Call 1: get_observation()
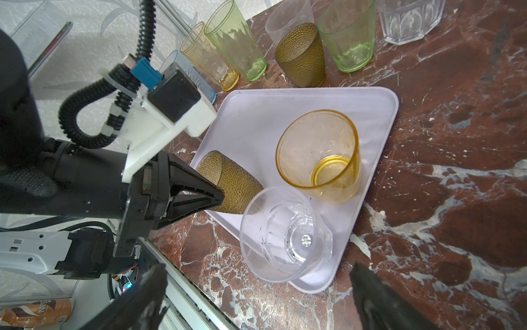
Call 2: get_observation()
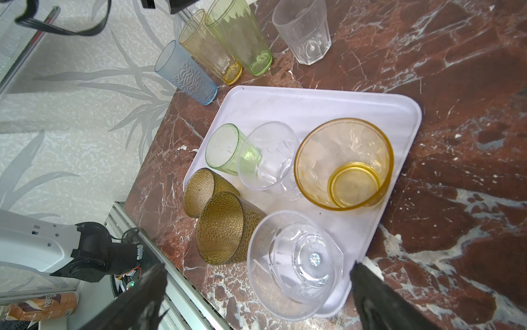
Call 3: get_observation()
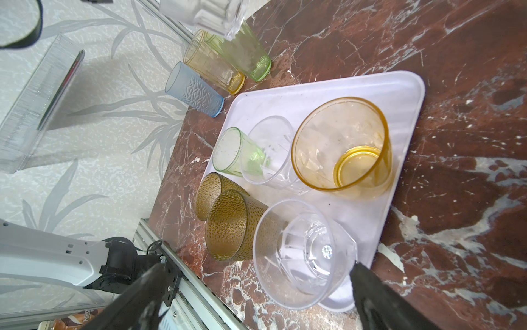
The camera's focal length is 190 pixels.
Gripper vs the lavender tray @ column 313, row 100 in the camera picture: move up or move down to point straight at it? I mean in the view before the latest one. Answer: Up
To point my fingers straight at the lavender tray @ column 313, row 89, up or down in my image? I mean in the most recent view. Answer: Up
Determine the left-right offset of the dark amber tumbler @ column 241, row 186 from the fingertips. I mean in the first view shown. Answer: 23 mm to the left
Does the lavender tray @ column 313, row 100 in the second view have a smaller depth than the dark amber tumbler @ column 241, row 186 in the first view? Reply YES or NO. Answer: NO
